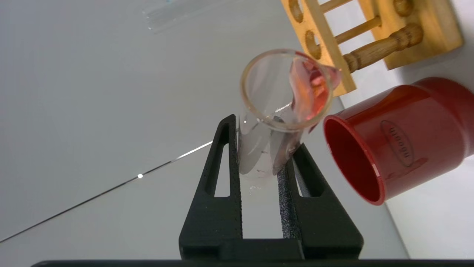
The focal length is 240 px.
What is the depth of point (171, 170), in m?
0.399
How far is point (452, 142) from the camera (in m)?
0.167
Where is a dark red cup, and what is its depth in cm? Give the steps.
Pixel: (400, 136)
Edges: (388, 90), (427, 180)
Size in pixels = √((427 − 388)² + (180 − 90)²) = 98 px
Real size ≈ 7.5 cm
Distance = focal length × real size / size in pixels = 240 × 7.5 / 98 = 18.4 cm
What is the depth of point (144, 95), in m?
0.389
